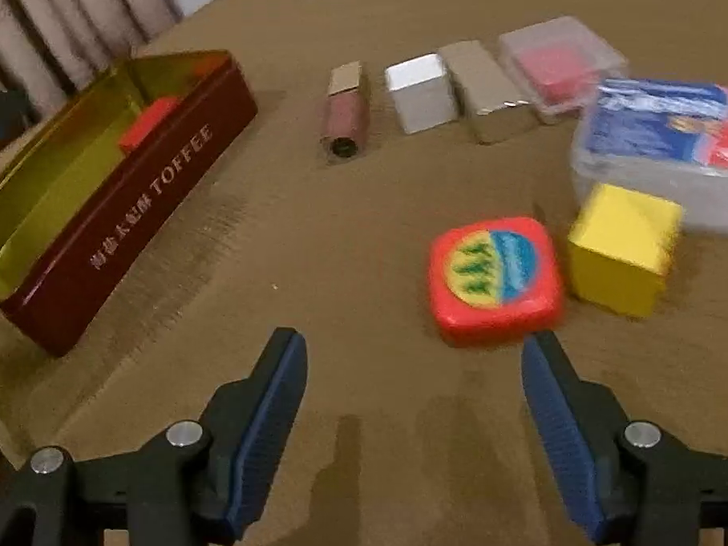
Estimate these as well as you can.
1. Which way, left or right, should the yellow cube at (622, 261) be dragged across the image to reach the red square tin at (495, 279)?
left
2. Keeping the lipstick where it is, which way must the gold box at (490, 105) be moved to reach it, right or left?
left
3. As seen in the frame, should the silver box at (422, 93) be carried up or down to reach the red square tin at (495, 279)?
down
